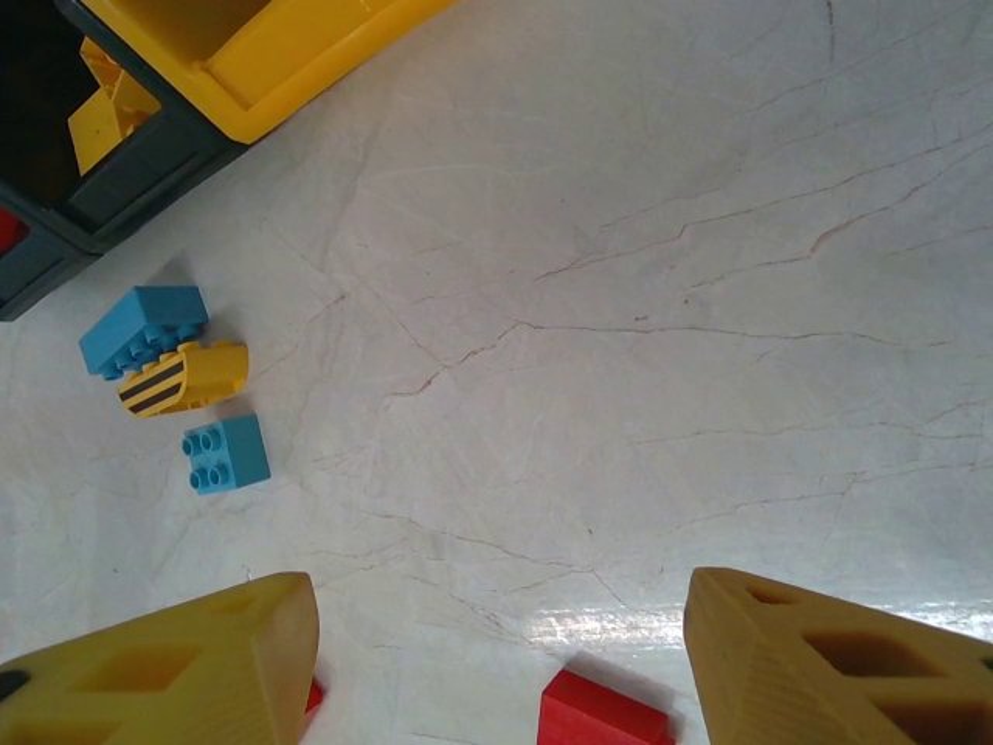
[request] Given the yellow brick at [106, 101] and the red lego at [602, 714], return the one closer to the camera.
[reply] That's the red lego.
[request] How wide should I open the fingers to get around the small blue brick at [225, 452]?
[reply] I'd say 1.4 inches.
